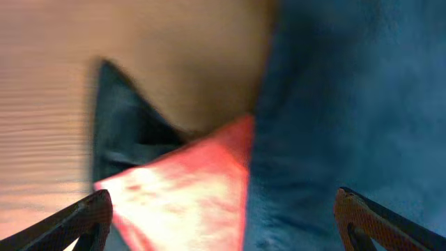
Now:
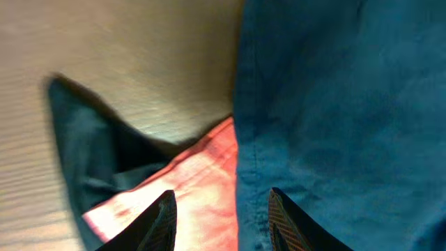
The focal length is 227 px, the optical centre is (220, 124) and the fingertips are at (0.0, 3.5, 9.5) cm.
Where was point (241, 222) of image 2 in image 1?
[248, 217]
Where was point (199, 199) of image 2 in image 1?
[208, 187]
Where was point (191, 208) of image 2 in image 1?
[198, 197]
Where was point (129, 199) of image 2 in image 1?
[142, 174]
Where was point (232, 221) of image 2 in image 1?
[235, 216]
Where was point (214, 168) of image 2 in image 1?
[223, 159]
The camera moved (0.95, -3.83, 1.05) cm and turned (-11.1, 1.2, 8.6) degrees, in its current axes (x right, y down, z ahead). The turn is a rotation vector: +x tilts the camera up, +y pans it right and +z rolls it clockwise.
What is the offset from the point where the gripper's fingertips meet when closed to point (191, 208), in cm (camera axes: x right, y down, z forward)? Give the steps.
Match in image 1: (198, 197)
Lens distortion: small
Corrected for the turn = (198, 197) rotated by (11.1, -1.2, -8.6) degrees = (202, 154)
Shift in y = 154 - 208 = -54 px
Pixels from centre = 154 - 124 = 30 px
Depth = (focal length × move down - pixels from centre × move ahead) / shift = (227 × (-3.83) - 30 × 1.05) / (-54) = (-869.41 - 31.5) / (-54) = -900.91 / (-54) = 16.7 cm
Right of the camera = (x - centre x) × depth / focal length = (191 - 220) × 16.7 / 227 = -2.1 cm
Down from the camera = (y - centre y) × depth / focal length = (208 - 124) × 16.7 / 227 = 6.2 cm
From the fingertips = (right, down, depth) - fingertips = (-2.1, 6.2, 16.7) - (0.0, 3.5, 9.5) = (-2.1, 2.7, 7.2) cm
Would the fingertips close on that exact spot? no
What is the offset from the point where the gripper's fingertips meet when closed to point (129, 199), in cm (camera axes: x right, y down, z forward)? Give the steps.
Match in image 1: (142, 174)
Lens distortion: small
Corrected for the turn = (142, 174) rotated by (11.1, -1.2, -8.6) degrees = (144, 141)
Shift in y = 141 - 199 = -58 px
Pixels from centre = 141 - 124 = 17 px
Depth = (focal length × move down - pixels from centre × move ahead) / shift = (227 × (-3.83) - 17 × 1.05) / (-58) = (-869.41 - 17.85) / (-58) = -887.26 / (-58) = 15.3 cm
Right of the camera = (x - centre x) × depth / focal length = (129 - 220) × 15.3 / 227 = -6.1 cm
Down from the camera = (y - centre y) × depth / focal length = (199 - 124) × 15.3 / 227 = 5.1 cm
From the fingertips = (right, down, depth) - fingertips = (-6.1, 5.1, 15.3) - (0.0, 3.5, 9.5) = (-6.1, 1.6, 5.8) cm
Would the fingertips close on that exact spot? no
